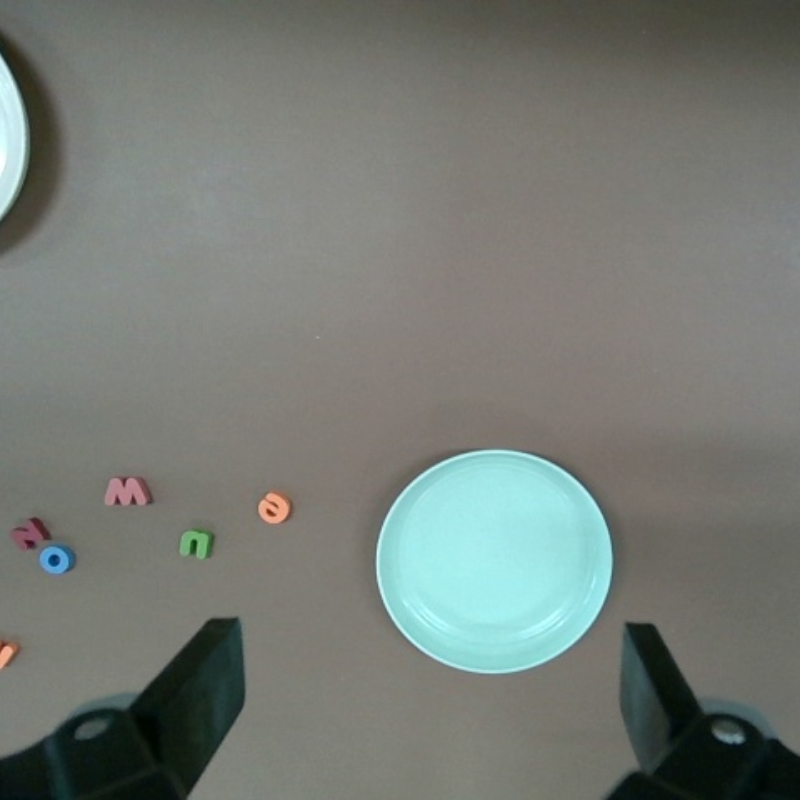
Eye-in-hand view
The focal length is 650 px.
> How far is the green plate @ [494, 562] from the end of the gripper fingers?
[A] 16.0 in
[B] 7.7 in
A
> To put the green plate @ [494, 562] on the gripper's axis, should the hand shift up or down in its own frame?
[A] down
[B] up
A
